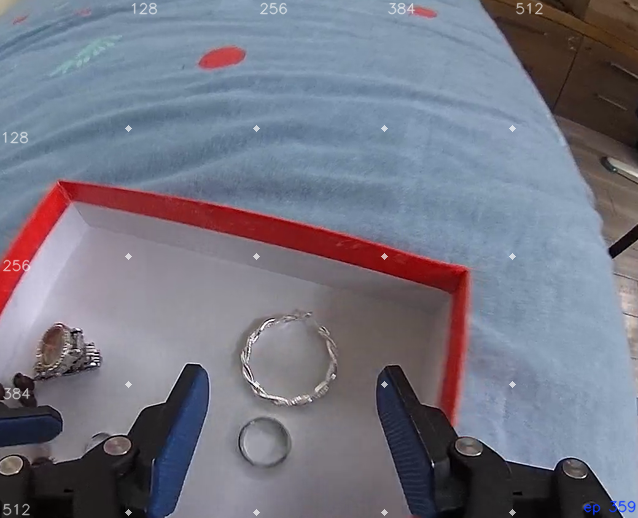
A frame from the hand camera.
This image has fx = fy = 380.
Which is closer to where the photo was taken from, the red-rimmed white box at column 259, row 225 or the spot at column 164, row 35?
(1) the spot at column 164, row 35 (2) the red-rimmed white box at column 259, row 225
(2) the red-rimmed white box at column 259, row 225
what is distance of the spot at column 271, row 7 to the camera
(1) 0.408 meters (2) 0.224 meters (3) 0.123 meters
(1) 0.408 meters
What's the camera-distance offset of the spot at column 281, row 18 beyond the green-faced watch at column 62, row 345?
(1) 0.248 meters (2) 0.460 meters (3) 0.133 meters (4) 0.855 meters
(1) 0.248 meters
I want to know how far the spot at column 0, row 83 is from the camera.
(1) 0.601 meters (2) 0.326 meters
(2) 0.326 meters
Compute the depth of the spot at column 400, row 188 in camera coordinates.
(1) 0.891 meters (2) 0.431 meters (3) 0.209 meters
(3) 0.209 meters
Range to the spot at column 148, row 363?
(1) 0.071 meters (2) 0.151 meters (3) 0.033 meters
(2) 0.151 meters
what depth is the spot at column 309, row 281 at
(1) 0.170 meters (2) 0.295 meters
(1) 0.170 meters
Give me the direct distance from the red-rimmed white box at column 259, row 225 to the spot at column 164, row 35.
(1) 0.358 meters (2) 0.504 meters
(1) 0.358 meters
